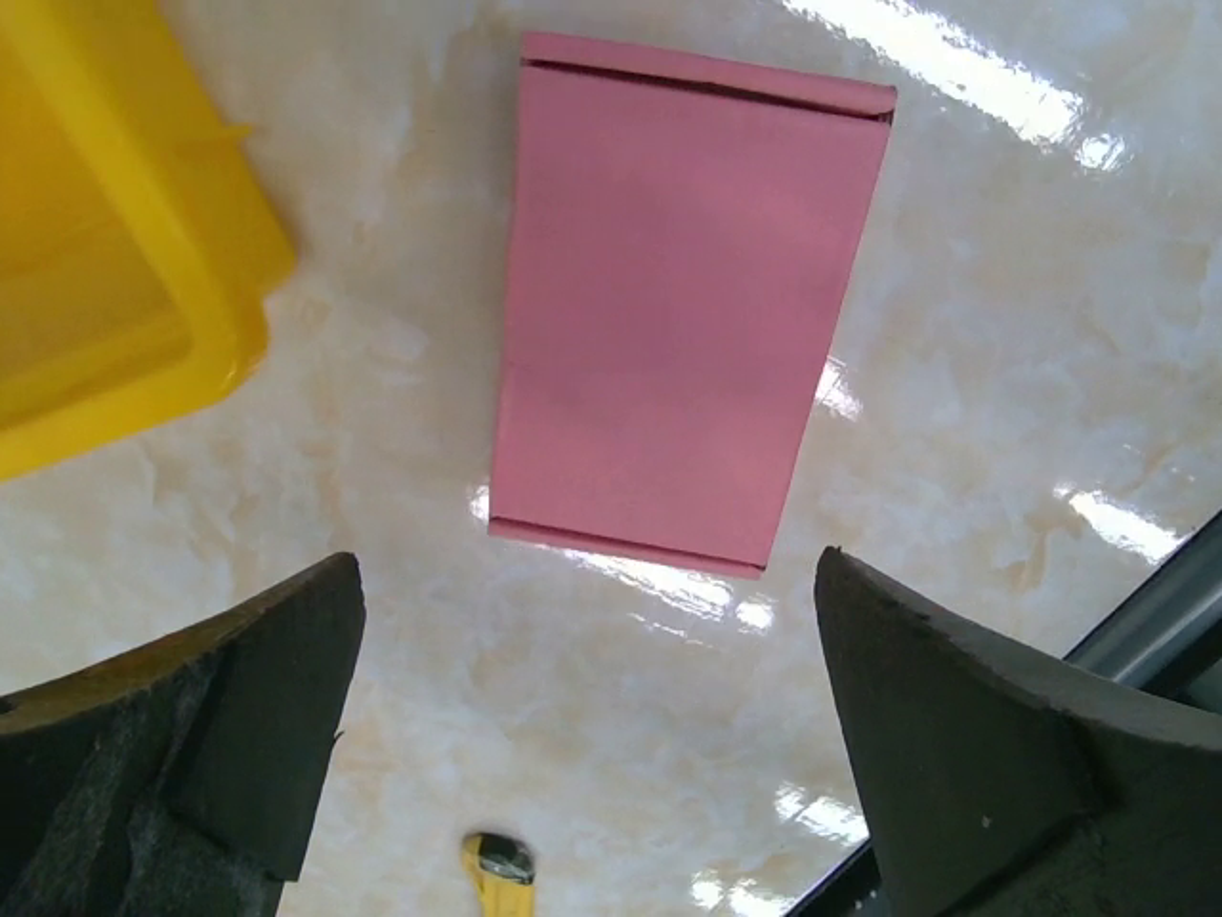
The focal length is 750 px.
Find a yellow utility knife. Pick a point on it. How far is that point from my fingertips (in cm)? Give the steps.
Where the fingertips would meet: at (592, 566), depth ≈ 14.9 cm
Yellow utility knife: at (499, 860), depth ≈ 32.0 cm
Forward = object depth - fingertip depth = 32.0 - 14.9 = 17.1 cm
Right of the fingertips ≈ -4.4 cm
Down from the fingertips ≈ 15.0 cm
Straight-line distance = √(forward² + right² + down²) = √(17.1² + (-4.4)² + 15.0²) = 23.2 cm
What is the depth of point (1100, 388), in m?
0.211
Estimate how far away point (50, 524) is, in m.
0.264
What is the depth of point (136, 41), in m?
0.161
